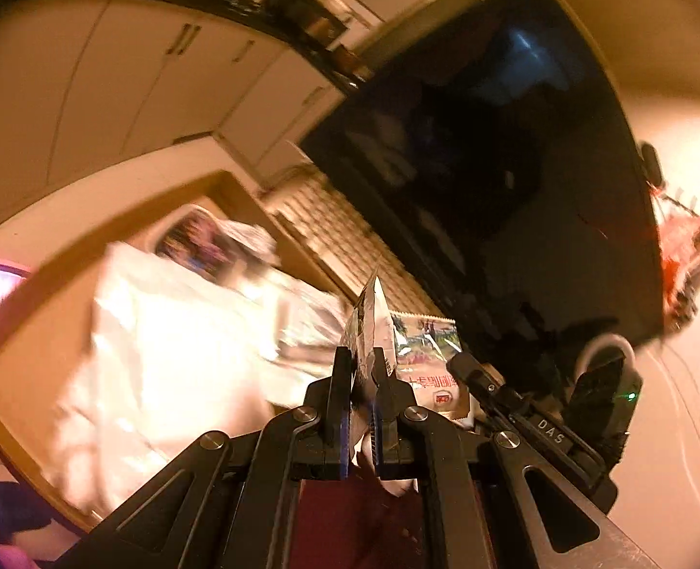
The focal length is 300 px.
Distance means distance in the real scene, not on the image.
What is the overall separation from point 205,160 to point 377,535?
1.666 meters

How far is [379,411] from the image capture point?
0.083 m

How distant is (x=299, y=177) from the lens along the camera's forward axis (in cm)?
40.4

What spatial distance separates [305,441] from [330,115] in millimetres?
398

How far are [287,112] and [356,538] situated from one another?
168.0 cm

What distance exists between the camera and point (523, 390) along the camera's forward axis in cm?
53.9

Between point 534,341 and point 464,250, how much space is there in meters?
0.259

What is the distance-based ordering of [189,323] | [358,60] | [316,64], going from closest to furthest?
[189,323], [316,64], [358,60]

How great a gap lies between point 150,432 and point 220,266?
135mm

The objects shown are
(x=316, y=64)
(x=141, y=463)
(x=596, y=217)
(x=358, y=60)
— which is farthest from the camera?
(x=358, y=60)

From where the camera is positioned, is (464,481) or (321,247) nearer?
(464,481)

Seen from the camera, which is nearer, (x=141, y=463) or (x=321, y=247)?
(x=141, y=463)

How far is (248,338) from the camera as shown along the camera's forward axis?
177 mm

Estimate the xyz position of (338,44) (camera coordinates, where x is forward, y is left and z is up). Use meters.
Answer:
(1.355, 0.079, 1.425)

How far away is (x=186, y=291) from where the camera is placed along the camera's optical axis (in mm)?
151

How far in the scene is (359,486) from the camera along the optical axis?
0.242 m

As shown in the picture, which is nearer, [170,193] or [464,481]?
[464,481]

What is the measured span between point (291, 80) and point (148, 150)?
2.622ft

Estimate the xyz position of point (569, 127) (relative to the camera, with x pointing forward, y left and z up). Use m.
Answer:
(0.277, -0.291, 0.211)

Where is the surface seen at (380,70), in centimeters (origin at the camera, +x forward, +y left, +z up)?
(30.7, -3.8, 27.2)

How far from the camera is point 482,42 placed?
0.247m

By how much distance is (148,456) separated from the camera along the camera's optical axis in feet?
0.307

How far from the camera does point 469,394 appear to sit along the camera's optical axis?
19.7cm
